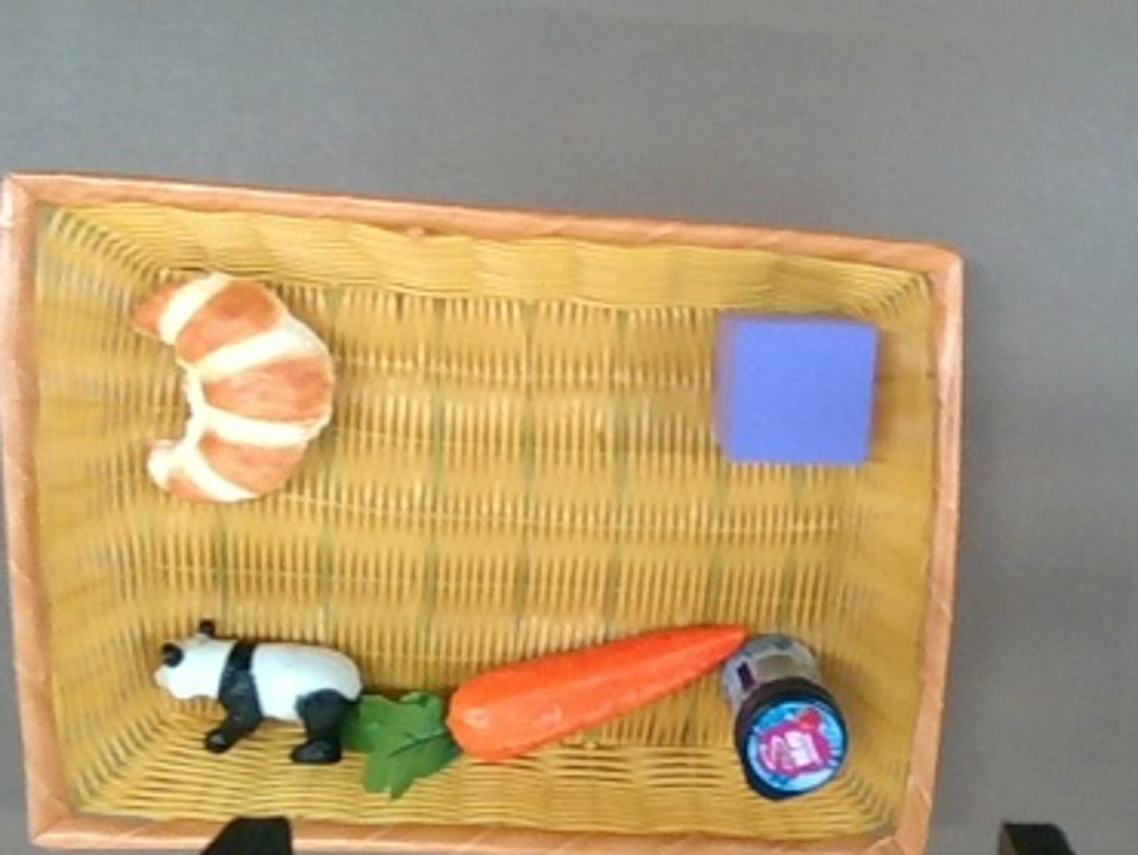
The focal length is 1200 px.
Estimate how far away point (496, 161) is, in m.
0.549
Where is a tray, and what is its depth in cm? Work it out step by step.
Position in the image: (942, 555)
Endpoints: (5, 509), (958, 533)
Size in the image = sqrt((958 - 5)^2 + (533 - 509)^2) = 953 px
Real size: about 40.2 cm
Depth = focal length * real size / size in the image = 1200 * 40.2 / 953 = 50.6 cm
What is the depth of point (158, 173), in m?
0.534
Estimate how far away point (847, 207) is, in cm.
56.9
